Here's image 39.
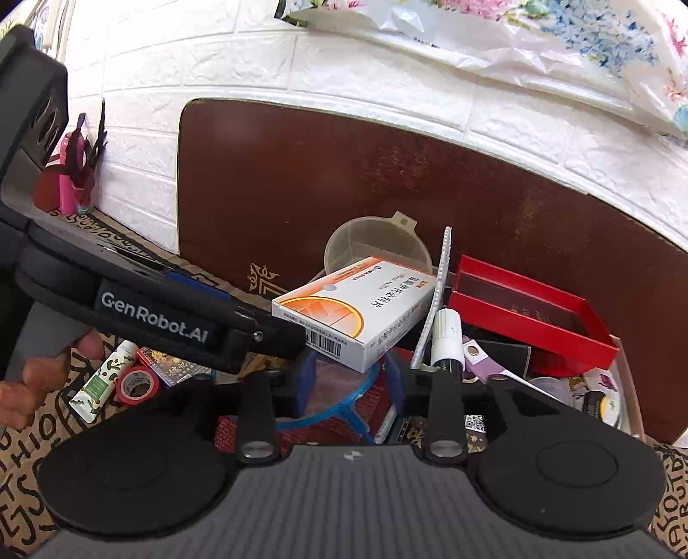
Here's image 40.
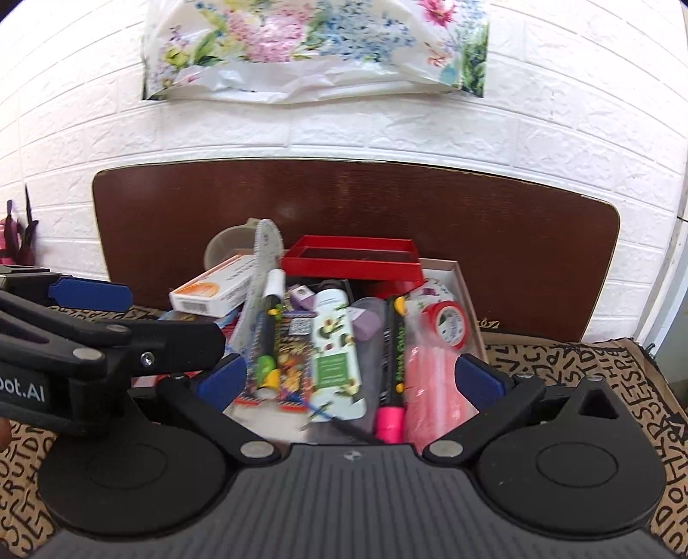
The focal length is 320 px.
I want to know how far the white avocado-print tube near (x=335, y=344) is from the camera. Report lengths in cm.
The white avocado-print tube near (x=335, y=344) lies at roughly 22.9 cm from the camera.

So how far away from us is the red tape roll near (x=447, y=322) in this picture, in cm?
The red tape roll near (x=447, y=322) appears at a camera distance of 28.4 cm.

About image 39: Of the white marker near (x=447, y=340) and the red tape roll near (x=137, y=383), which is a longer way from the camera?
Of the white marker near (x=447, y=340) and the red tape roll near (x=137, y=383), the camera is farther from the red tape roll.

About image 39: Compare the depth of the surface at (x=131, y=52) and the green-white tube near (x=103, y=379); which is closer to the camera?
Between the green-white tube near (x=103, y=379) and the surface at (x=131, y=52), the nearer to the camera turns out to be the green-white tube near (x=103, y=379).

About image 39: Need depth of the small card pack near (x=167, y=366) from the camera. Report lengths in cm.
The small card pack near (x=167, y=366) has a depth from the camera of 27.3 cm.

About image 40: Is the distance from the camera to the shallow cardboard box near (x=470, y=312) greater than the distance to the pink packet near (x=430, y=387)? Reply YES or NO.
YES

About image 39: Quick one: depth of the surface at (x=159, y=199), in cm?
The depth at the surface at (x=159, y=199) is 47.1 cm.

